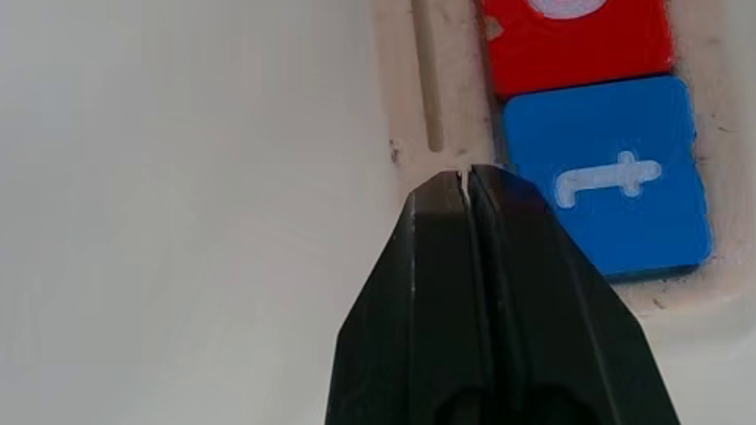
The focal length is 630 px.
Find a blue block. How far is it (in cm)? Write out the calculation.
Location: (605, 150)
Edges: (593, 86), (623, 277)
Size in pixels = sqrt((623 - 593)**2 + (277 - 86)**2) = 193 px
True size ~ 3.2 cm
Distance = focal length * true size / size in pixels = 630 * 3.2 / 193 = 10.4 cm
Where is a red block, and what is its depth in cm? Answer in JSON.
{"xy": [574, 13], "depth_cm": 10.6}
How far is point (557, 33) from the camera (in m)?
0.106
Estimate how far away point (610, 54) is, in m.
0.105
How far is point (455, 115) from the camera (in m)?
0.110
